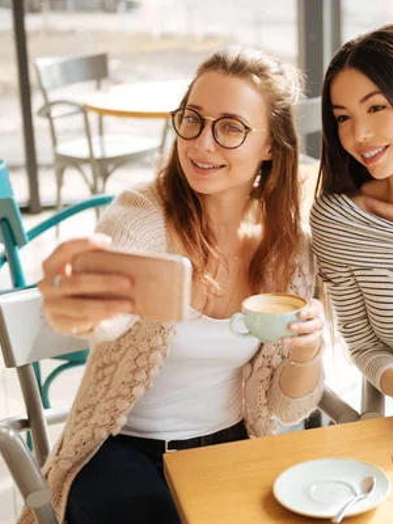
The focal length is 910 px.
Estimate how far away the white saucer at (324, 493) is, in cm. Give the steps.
Endpoints: (272, 488), (390, 488)
True size: about 16.7 cm
Apparent size = 390 - 272 = 118 px
Depth = focal length * true size / apparent size = 910 * 16.7 / 118 = 128.8 cm
